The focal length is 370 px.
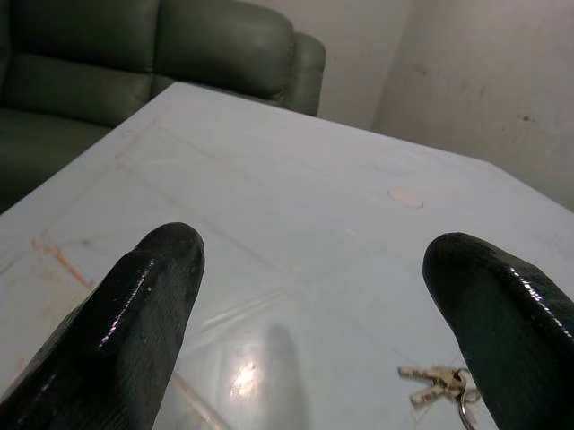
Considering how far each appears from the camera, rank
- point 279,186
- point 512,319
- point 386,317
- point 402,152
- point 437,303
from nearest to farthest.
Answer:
1. point 512,319
2. point 437,303
3. point 386,317
4. point 279,186
5. point 402,152

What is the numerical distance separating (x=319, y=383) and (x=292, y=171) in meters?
0.306

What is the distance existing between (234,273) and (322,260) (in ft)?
0.259

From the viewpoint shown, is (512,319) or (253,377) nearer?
(512,319)

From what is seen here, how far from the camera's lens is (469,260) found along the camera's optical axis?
0.084m

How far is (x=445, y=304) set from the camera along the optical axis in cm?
9.3

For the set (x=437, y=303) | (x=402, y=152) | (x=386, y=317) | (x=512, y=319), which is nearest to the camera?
(x=512, y=319)

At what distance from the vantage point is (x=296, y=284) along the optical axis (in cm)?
26.2

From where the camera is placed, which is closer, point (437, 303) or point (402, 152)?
point (437, 303)

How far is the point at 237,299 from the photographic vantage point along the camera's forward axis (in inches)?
9.16

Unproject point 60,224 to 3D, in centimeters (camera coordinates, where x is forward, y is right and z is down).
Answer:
(25.1, -16.3, 0.7)

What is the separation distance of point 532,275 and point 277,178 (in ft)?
1.206

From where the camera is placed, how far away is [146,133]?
17.63 inches

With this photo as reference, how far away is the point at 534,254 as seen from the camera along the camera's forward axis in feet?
1.409

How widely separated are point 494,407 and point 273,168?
39.5cm

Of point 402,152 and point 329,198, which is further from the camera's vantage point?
point 402,152

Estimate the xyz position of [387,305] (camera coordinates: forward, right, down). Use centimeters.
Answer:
(26.7, 7.1, 6.8)

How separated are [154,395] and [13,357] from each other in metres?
0.138

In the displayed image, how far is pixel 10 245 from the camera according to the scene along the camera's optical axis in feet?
0.725

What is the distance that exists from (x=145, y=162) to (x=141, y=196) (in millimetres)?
77

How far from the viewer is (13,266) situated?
0.207m

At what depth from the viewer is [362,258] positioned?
31.8 centimetres

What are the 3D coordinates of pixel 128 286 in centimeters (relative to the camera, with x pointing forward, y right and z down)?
(6.5, -3.0, 1.3)
